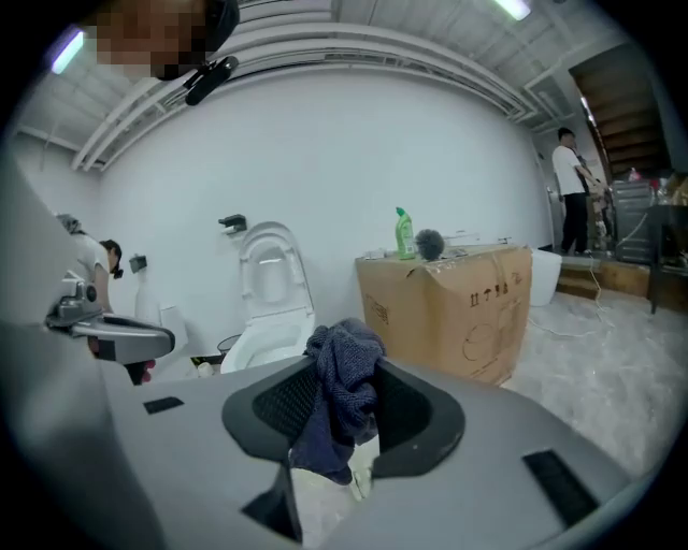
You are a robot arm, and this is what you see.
Operator: Work out how far the surface at (209, 205) is from the camera's viewpoint.
Robot: 94.4 centimetres.
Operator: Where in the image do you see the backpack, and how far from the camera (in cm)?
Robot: No backpack in this image.
Operator: Locate the cardboard box with one point.
Robot: (461, 313)
Operator: Give a pixel on the grey-headed toilet brush, and its distance along the optical axis in cm.
Robot: (430, 244), 39.9 centimetres
